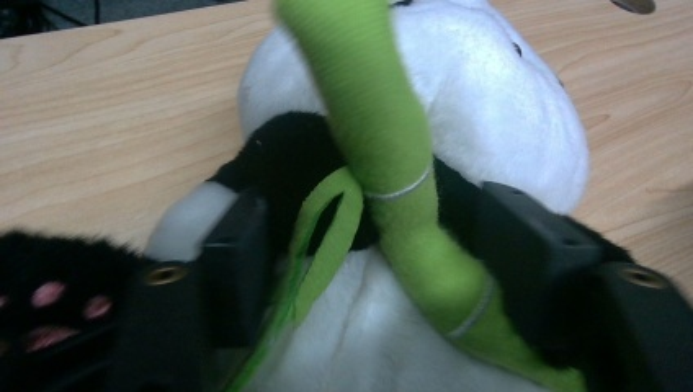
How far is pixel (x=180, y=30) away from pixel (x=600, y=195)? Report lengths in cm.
29.7

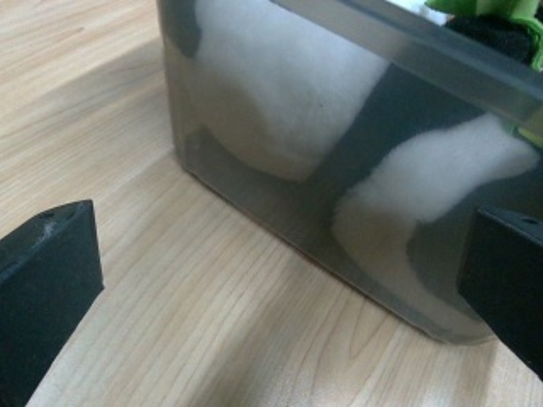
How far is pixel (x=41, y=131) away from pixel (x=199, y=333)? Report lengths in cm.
15.3

